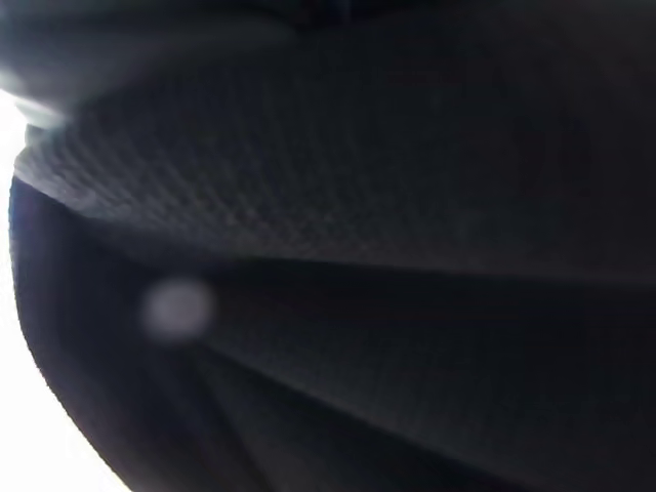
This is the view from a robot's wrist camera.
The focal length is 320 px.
I'm checking: pixel (177, 145) further than 100 mm from the camera?
A. No
B. Yes
-> A.
I'm checking: pixel (27, 23) further than 50 mm from the camera?
A. Yes
B. No
-> A.
I'm checking: pixel (128, 174) further than 34 mm from the camera?
A. Yes
B. No
-> A.
I'm checking: pixel (233, 149) further than 30 mm from the camera?
A. Yes
B. No
-> A.
